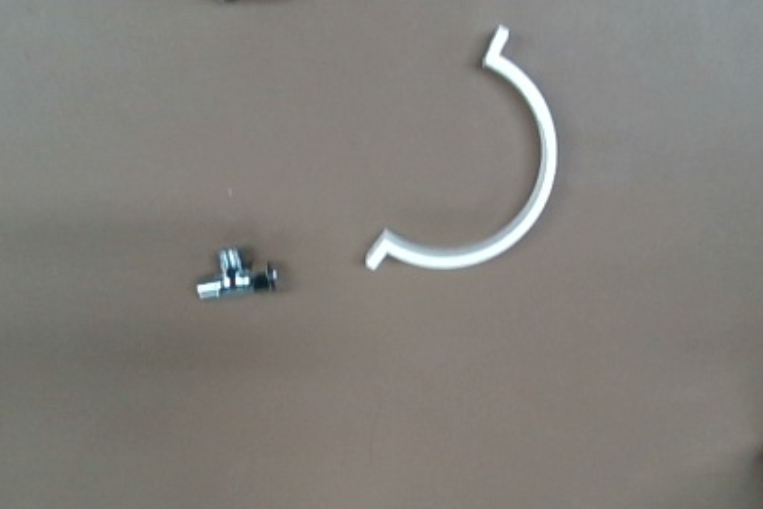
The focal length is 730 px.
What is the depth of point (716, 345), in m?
0.578
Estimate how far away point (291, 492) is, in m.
0.615
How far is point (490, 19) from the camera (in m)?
0.523
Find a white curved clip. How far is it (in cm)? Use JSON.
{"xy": [389, 246], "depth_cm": 54.9}
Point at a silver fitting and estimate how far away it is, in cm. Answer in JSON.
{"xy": [238, 278], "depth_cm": 55.8}
